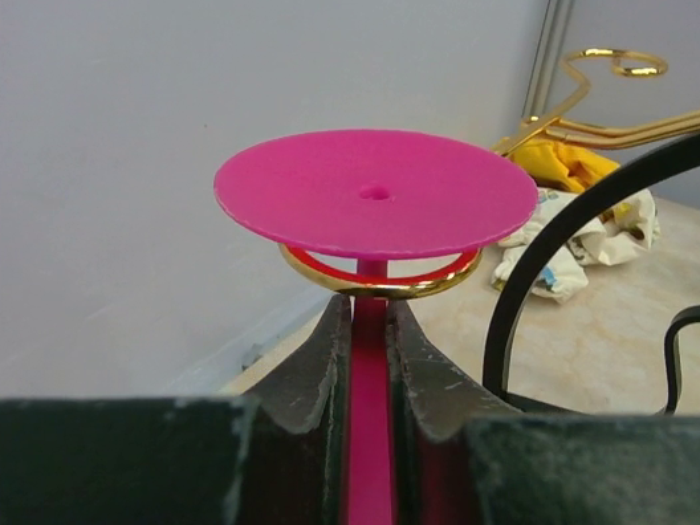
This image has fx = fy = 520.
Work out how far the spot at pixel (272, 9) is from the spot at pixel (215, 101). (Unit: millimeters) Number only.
75
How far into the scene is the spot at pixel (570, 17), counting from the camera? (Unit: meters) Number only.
0.762
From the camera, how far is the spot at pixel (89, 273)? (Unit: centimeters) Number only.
31.3
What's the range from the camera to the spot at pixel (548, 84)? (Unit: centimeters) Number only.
81.2
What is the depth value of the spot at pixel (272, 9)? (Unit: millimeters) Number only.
344
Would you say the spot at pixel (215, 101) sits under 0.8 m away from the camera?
Yep
